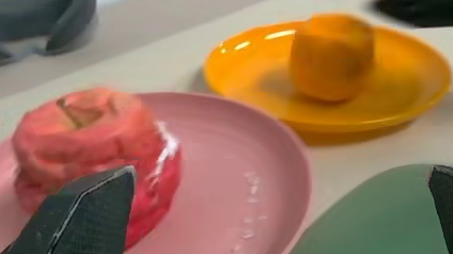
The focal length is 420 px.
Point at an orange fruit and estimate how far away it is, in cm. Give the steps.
Pixel: (332, 47)
Endpoints: (331, 14), (331, 100)
Size in the image = 100 − 14 = 86 px
Physical size ≈ 6.4 cm
Depth = focal length × physical size / size in the image = 420 × 6.4 / 86 = 31.3 cm
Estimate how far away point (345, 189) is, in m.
0.250
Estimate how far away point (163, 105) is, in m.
0.308
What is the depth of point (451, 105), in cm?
32.7
